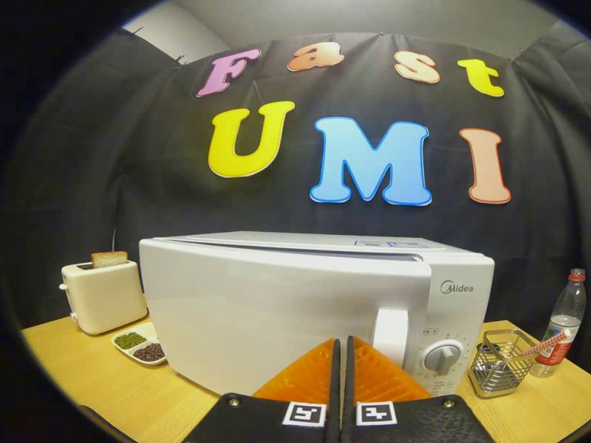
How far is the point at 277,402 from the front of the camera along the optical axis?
6.2cm

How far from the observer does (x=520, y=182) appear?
0.48 metres

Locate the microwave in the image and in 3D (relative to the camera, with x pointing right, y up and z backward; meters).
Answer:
(313, 309), at (0.010, -0.063, -0.141)

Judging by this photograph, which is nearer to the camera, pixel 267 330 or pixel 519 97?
pixel 267 330

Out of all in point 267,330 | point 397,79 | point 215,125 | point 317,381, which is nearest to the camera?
point 317,381

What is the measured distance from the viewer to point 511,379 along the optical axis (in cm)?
13.5

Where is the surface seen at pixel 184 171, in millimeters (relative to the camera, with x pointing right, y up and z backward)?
(-408, 209, -786)

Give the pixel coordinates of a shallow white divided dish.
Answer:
[139, 344]

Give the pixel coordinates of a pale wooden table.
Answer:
(94, 382)

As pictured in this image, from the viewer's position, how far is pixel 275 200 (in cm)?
68.0

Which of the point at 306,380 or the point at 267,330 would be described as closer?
the point at 306,380

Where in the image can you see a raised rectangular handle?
(390, 336)

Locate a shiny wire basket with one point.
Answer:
(500,373)

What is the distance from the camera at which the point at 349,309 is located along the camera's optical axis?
0.13 meters

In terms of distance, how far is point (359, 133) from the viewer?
0.64 m

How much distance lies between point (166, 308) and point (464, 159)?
0.77 metres

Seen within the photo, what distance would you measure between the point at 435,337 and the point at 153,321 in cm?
30.7

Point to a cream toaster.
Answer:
(103,295)

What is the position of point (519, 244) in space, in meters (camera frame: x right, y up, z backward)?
(0.629, -0.059, -0.461)

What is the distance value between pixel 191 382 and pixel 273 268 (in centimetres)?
28.2

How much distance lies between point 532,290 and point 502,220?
0.28 meters

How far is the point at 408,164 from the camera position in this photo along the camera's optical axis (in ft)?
1.94

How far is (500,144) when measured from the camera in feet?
1.71
